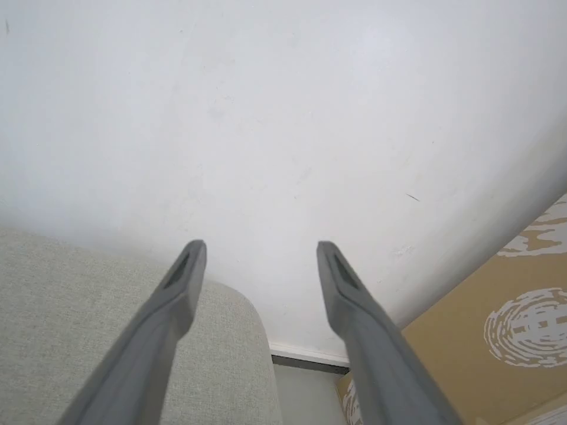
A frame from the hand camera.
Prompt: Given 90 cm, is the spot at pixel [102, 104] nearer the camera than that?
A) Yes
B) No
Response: A)

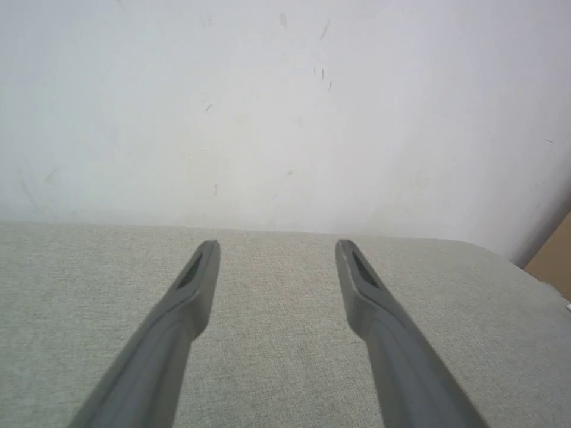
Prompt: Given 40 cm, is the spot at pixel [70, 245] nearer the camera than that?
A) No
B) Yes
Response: B)

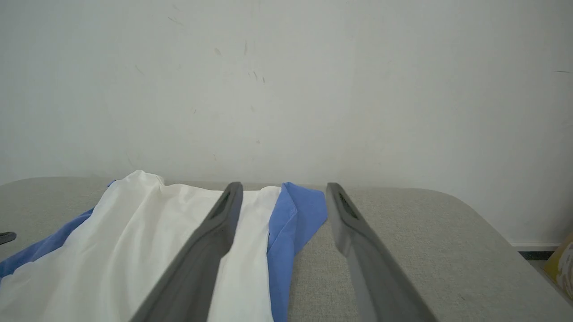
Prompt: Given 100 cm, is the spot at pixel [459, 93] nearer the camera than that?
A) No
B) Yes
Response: B)

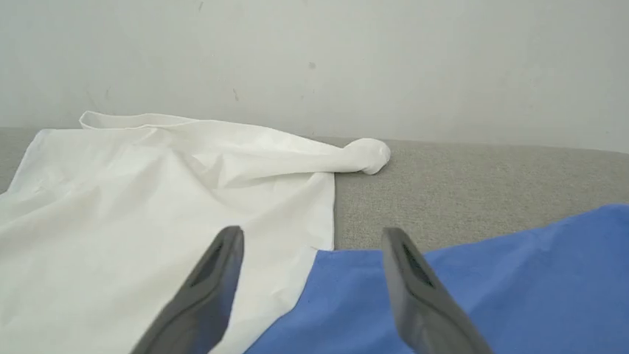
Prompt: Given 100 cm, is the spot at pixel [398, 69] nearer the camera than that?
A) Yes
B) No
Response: A)

